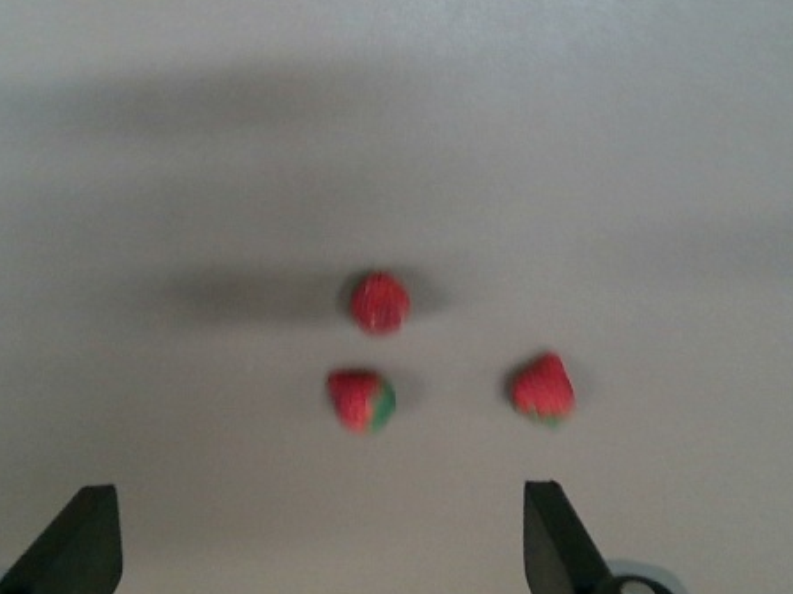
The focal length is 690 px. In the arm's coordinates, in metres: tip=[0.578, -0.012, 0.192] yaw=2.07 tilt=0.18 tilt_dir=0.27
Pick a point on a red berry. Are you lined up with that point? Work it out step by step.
Red berry: at (382, 304)
Spot straight below the gripper: (358, 252)
Error right in the picture ≈ 0.012 m
Error up in the picture ≈ -0.021 m
Picture right, in the arm's axes = (cos(yaw), sin(yaw)) = (cos(2.07), sin(2.07)) = (-0.479, 0.878)
Picture up, in the arm's axes = (-sin(yaw), cos(yaw)) = (-0.878, -0.479)
Move = error right * picture right + error up * picture up = 0.012 * (-0.479, 0.878) + (-0.021) * (-0.878, -0.479) = (0.013, 0.021) m
New position = tip + move = (0.578, -0.012) + (0.013, 0.021) = (0.591, 0.009) m
Distance to move = sqrt(0.013^2 + 0.021^2) = 0.025 m
Lined up (within 0.02 m)? 0.025 >= 0.02, so no
